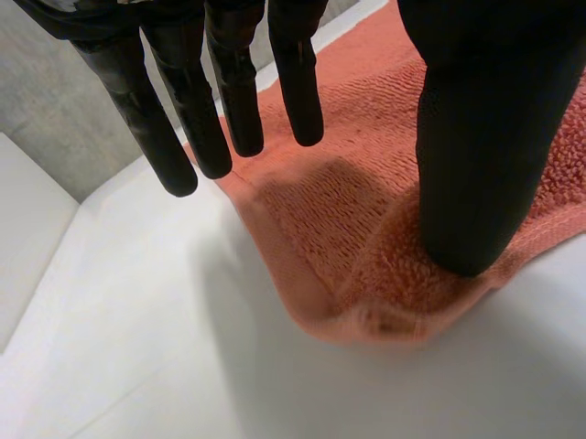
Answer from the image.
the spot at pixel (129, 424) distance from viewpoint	13 cm
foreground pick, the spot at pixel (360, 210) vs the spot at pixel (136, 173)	the spot at pixel (360, 210)
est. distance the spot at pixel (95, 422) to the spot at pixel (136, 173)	42 cm
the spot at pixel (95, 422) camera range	15 cm
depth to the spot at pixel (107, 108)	58 cm
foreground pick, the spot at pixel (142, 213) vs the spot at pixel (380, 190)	the spot at pixel (380, 190)
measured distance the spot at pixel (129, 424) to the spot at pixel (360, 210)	12 cm
